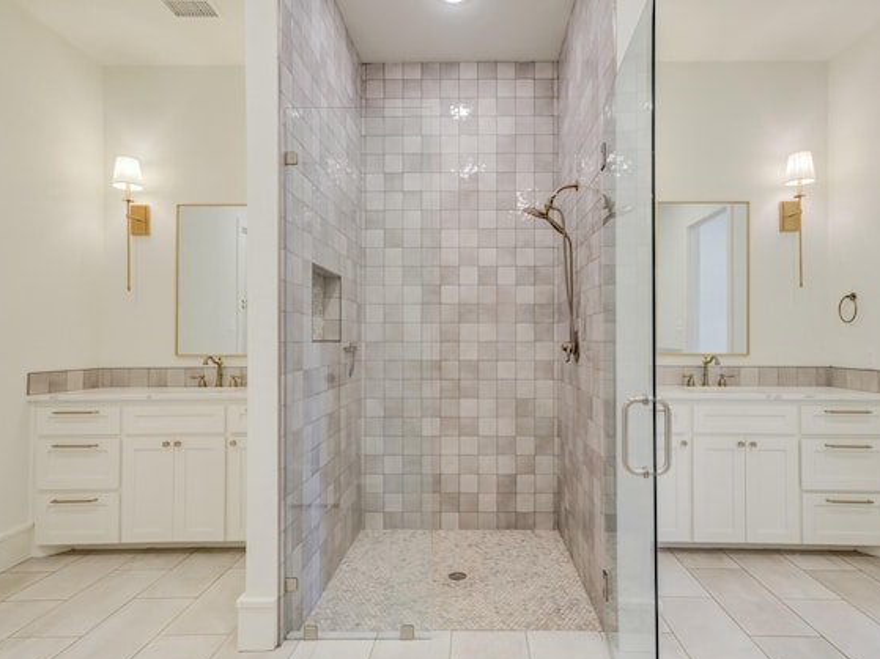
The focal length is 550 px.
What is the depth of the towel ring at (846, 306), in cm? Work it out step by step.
Edge pixels: (849, 292), (849, 324)
Real size ≈ 19.6 cm
Size in pixels = 324 - 292 = 32 px
Distance = focal length * real size / size in pixels = 550 * 19.6 / 32 = 336.9 cm
